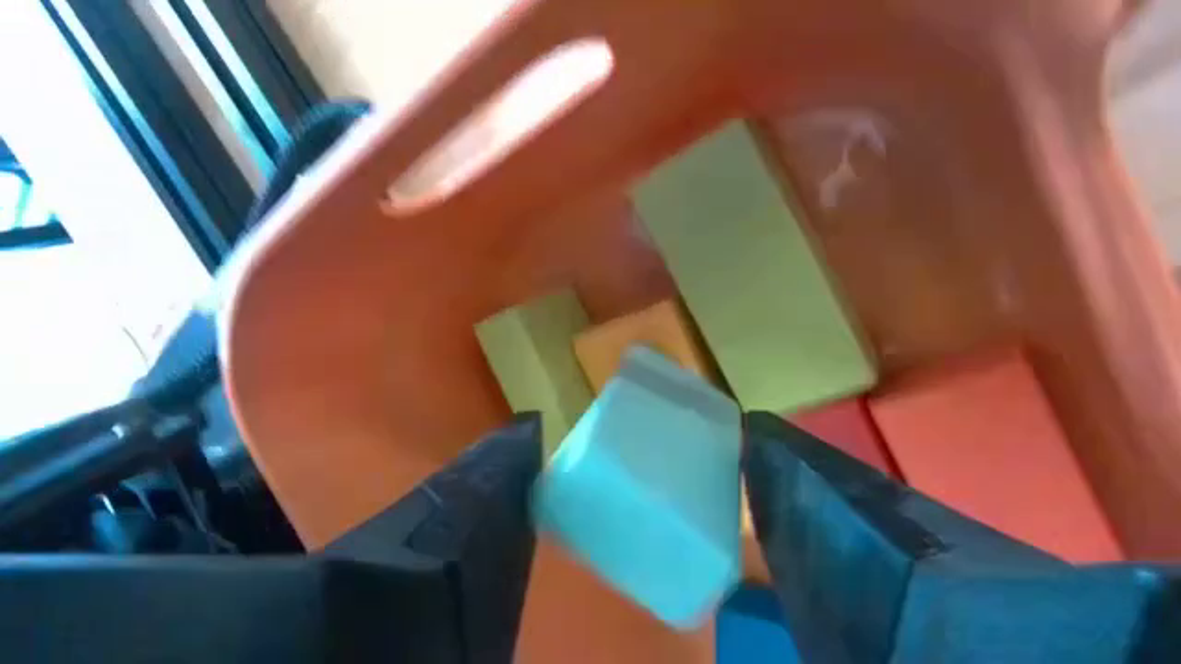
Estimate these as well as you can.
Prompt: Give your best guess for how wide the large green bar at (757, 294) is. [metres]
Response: 0.028 m wide.

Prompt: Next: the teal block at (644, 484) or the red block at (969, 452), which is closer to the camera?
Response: The teal block, it seems.

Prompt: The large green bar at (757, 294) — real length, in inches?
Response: Probably 2.4 in.

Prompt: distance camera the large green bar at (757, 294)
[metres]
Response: 0.127 m, roughly.

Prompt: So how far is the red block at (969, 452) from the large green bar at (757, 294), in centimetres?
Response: I'd say 5.2 cm.

